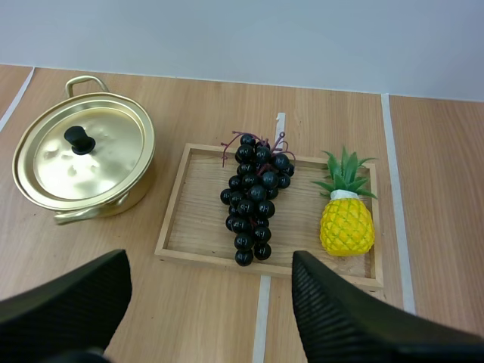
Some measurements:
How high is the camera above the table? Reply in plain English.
The camera is at 362 mm.
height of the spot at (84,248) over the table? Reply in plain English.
It's 0 mm up.
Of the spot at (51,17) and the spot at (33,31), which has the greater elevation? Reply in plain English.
The spot at (51,17) is higher.
